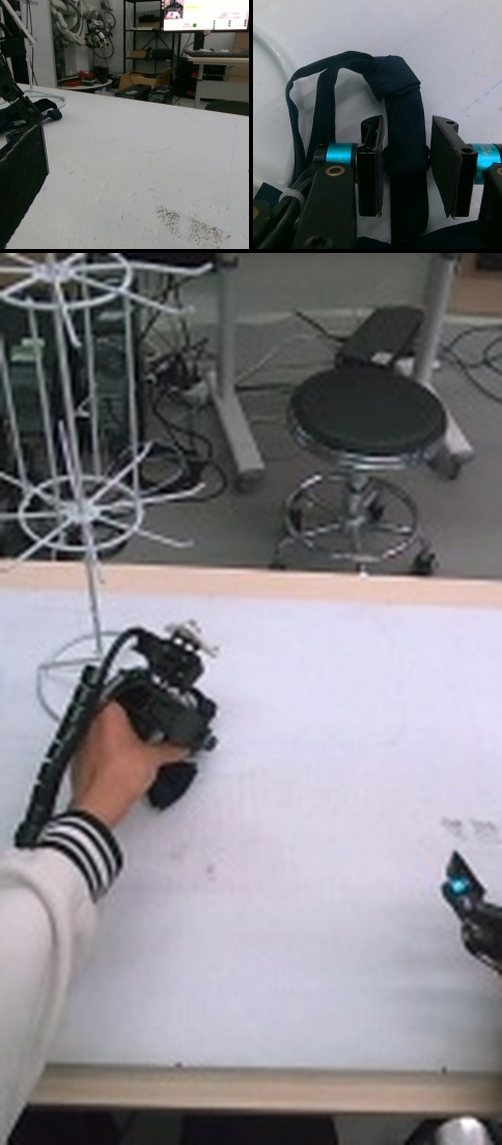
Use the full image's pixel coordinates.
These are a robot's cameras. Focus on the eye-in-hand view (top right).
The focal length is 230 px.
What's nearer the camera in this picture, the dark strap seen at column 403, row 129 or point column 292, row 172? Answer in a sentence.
It looks like the dark strap seen at column 403, row 129 is nearer.

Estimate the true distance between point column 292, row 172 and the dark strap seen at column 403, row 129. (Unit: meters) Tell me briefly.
Around 0.06 m.

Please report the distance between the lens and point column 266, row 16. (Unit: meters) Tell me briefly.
Looks like 0.13 m.

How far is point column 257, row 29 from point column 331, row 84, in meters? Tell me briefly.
approx 0.07 m

